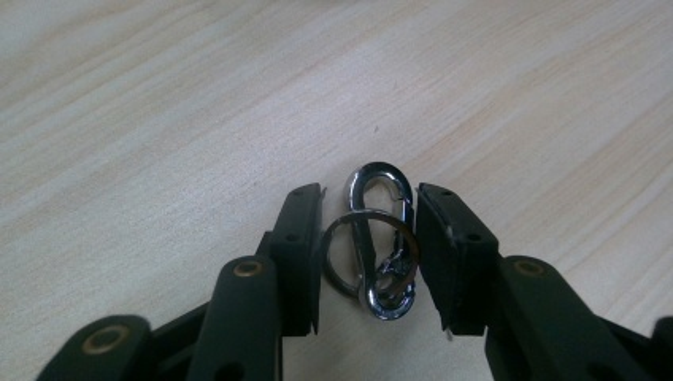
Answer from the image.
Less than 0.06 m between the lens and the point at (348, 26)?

no

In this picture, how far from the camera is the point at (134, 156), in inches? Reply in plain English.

In this image, the depth of the point at (134, 156) is roughly 4.1 in.

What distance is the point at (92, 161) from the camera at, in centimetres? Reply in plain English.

From the lens, the point at (92, 161) is about 10.3 cm away.

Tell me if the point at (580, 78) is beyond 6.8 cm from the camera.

yes

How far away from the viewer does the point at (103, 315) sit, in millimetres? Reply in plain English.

From the lens, the point at (103, 315) is about 97 mm away.

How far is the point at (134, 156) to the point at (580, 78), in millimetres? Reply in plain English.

The vector from the point at (134, 156) to the point at (580, 78) has a length of 164 mm.

